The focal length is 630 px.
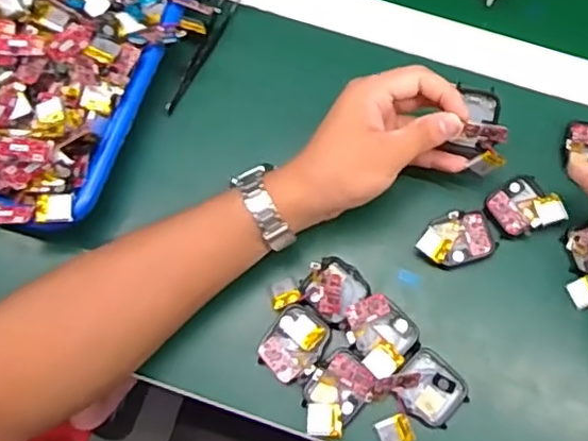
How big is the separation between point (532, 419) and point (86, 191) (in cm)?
33.7

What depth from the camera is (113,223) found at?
0.491 meters

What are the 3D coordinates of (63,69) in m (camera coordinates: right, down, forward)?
(-0.155, -0.104, 0.450)

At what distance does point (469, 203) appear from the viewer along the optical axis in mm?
449

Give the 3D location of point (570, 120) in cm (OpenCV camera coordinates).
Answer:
(21.0, -7.6, 44.8)

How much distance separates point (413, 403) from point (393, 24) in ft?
1.012

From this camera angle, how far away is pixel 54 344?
1.282ft

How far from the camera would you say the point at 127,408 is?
1.116 metres

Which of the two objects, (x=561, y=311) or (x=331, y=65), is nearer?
(x=561, y=311)

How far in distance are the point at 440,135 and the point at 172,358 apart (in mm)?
228

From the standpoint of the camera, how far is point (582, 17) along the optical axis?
485mm

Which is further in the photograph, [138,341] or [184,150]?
[184,150]

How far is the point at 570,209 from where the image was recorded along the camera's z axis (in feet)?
1.392

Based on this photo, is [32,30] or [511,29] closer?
[32,30]

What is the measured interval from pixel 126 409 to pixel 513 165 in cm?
86.8

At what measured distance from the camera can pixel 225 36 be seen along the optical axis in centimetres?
51.0

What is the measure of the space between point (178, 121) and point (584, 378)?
35.1 cm

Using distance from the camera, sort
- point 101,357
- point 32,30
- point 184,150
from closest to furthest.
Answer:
point 101,357, point 32,30, point 184,150

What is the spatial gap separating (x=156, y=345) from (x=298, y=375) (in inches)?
3.61

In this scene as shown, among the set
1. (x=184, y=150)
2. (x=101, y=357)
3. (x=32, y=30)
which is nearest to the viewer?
(x=101, y=357)

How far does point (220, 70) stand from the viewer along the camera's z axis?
507 mm

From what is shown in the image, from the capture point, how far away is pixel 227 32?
51.0 cm

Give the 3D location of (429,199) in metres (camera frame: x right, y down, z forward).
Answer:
(0.101, -0.016, 0.454)
